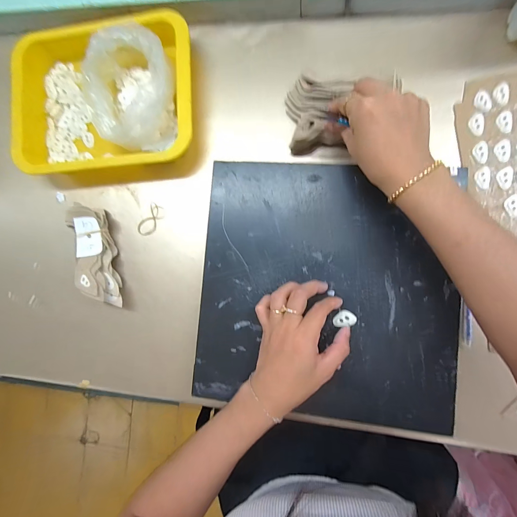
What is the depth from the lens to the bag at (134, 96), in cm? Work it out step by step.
Edge pixels: (128, 22), (128, 150)
True span across the line of sight ≈ 16.9 cm
Span in pixels = 150 − 22 = 128 px
Focal length ≈ 280 px
Depth = focal length × true span / span in pixels = 280 × 16.9 / 128 = 37.0 cm
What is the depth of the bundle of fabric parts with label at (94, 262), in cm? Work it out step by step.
Edge pixels: (87, 207), (101, 302)
True span across the line of sight ≈ 13.1 cm
Span in pixels = √((101 − 87)² + (302 − 207)²) = 96 px
Depth = focal length × true span / span in pixels = 280 × 13.1 / 96 = 38.2 cm
